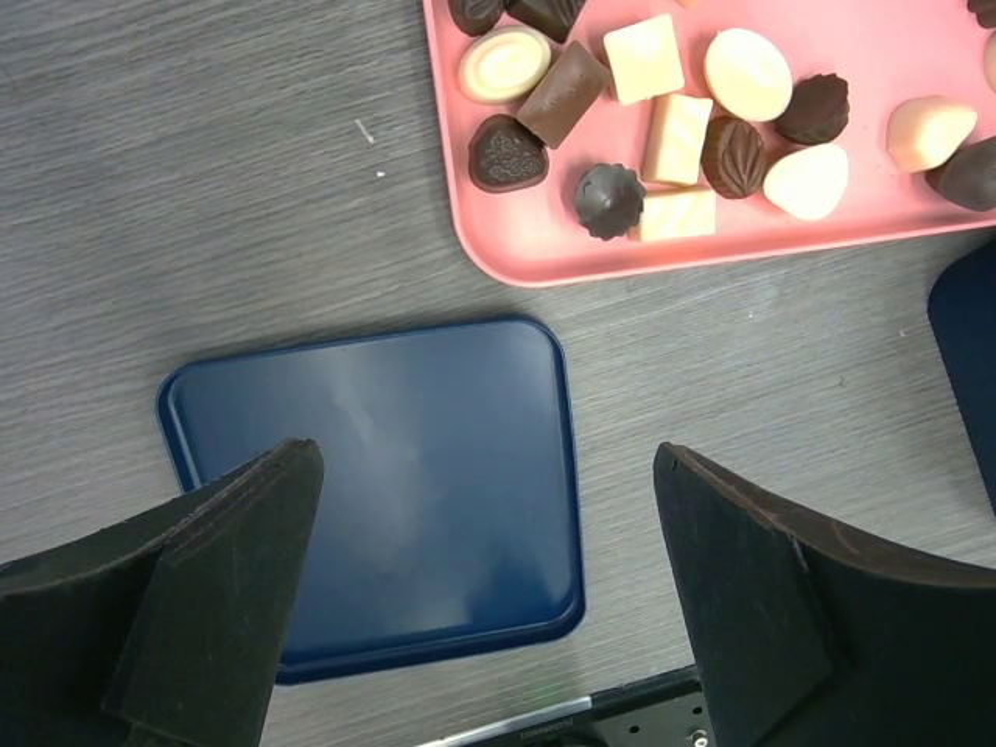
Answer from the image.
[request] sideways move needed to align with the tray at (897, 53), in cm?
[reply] Just about 17.4 cm to the right.
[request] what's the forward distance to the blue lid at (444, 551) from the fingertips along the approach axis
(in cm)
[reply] It's 5.3 cm.
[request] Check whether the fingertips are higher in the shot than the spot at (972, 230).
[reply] No.
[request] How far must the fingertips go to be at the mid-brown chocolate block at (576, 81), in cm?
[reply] Around 15.9 cm, I'd say.
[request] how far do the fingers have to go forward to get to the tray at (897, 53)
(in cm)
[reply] Roughly 18.8 cm.
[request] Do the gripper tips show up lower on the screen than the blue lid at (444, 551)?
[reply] No.
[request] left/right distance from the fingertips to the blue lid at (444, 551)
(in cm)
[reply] Something like 2.5 cm to the left.
